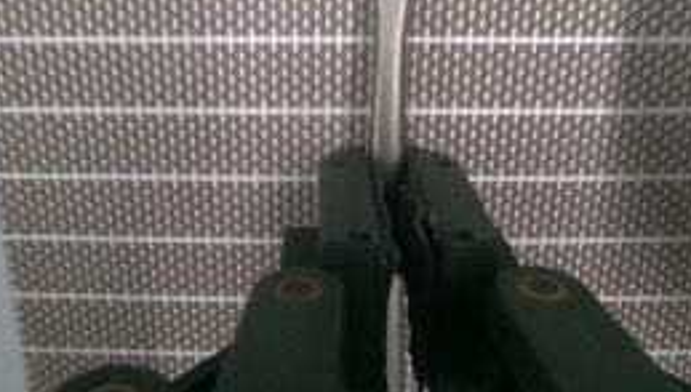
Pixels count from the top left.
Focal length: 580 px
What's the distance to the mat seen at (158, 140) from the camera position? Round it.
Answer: 11 cm
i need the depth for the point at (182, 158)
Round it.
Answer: 11 cm
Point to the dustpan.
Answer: Not visible
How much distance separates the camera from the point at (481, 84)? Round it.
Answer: 10 cm
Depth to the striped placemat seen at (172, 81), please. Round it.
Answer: 10 cm
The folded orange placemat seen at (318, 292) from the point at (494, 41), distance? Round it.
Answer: No folded orange placemat in view
